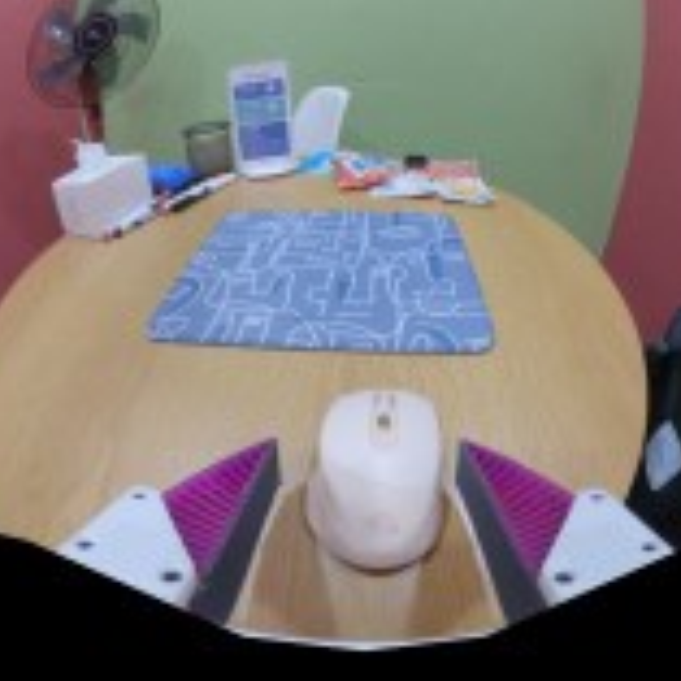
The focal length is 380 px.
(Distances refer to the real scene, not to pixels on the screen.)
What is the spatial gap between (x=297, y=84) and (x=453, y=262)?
44.93 inches

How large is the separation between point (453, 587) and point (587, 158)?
165.6 cm

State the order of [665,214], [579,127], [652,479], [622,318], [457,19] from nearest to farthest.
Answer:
[622,318] → [652,479] → [457,19] → [665,214] → [579,127]

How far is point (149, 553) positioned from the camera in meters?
0.075

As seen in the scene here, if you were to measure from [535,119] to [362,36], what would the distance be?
2.362 ft

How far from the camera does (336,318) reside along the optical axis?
314 millimetres

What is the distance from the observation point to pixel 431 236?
41.5 centimetres

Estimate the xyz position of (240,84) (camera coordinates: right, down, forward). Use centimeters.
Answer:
(-17.0, -40.6, 49.5)

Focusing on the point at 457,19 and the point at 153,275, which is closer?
the point at 153,275

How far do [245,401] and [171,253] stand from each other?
254 mm

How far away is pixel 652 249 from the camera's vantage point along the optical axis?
1.114 metres

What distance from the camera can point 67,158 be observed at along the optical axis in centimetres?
114.5

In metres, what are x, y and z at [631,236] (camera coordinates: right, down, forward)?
(1.267, -0.428, 1.249)

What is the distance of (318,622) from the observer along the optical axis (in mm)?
148

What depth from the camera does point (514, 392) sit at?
0.250 meters

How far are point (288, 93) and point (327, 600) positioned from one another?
25.12 inches

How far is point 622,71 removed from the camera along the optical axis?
875mm

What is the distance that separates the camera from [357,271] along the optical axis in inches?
14.40

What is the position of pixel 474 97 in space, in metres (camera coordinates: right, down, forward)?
(0.476, -0.868, 1.099)

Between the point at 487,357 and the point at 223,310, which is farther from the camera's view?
the point at 223,310

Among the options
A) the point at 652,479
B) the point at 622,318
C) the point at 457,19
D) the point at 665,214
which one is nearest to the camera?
the point at 622,318

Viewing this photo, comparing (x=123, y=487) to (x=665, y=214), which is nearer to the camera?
(x=123, y=487)

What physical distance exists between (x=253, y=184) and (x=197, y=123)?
0.956 metres
